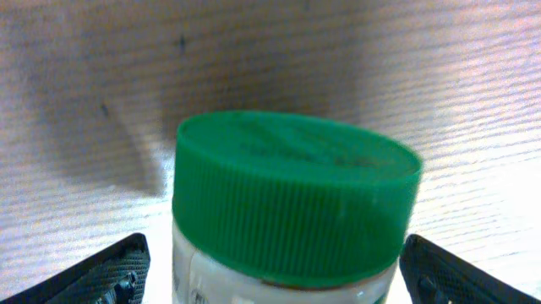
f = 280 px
**I want to know how far point (279, 215) is from the camera. Give it in millimeters. No need to be exact. Reply in plain English.**
The z-distance from the camera to point (279, 215) is 65 millimeters.

**Find which of point (429, 173) and the green ribbed cap near (295, 203) lies farther from the camera. Reply in plain English.**
When point (429, 173) and the green ribbed cap near (295, 203) are compared by camera distance, the farther is point (429, 173).

**How far does the camera sit from point (150, 201) in millimeters? No need to be exact. Reply in plain English.**
Point (150, 201) is at a depth of 115 millimeters.

**Can you estimate how far point (429, 173) is from the green ribbed cap near (295, 203) in millimeters? No need to be exact. Reply in plain English.**
From the green ribbed cap near (295, 203) to point (429, 173) it is 94 millimeters.

**Calculate the distance from point (3, 93) to point (155, 19). Give it in millimeters. No need to be exact. Reply in plain English.**
The vector from point (3, 93) to point (155, 19) has a length of 59 millimeters.

**Guess how far point (3, 93) is from the lens. Give it in millimeters. No need to be exact. Reply in plain English.**
From where the picture was taken, point (3, 93) is about 95 millimeters away.

**Under 50 millimeters from the camera, point (155, 19)?**
no

**What's the camera's distance to point (205, 214) in millimeters? No need to be exact. Reply in plain English.**
Point (205, 214) appears at a camera distance of 70 millimeters.

